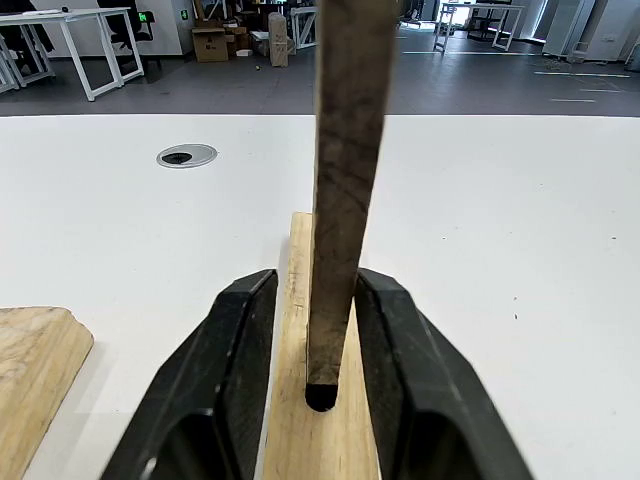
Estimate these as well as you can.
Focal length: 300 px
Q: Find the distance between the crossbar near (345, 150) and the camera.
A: 0.06 meters
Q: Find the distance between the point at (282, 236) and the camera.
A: 0.22 meters
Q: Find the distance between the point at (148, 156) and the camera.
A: 0.33 meters
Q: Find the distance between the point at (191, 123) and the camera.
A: 0.40 meters
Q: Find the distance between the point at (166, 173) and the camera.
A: 0.30 meters
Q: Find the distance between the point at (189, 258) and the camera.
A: 0.20 meters
